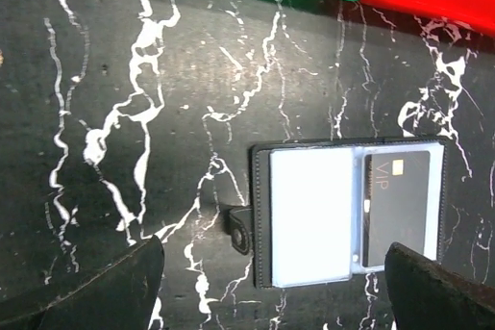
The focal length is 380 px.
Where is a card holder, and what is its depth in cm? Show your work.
Location: (334, 201)
Endpoints: (337, 141), (344, 279)
Size in pixels = sqrt((344 - 337)^2 + (279 - 141)^2) = 138 px
True size ≈ 10.0 cm
Depth = focal length * true size / size in pixels = 380 * 10.0 / 138 = 27.5 cm
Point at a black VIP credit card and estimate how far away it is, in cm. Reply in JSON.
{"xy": [395, 176], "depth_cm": 27.4}
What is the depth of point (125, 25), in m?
0.210
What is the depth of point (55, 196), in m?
0.216
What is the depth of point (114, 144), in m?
0.221
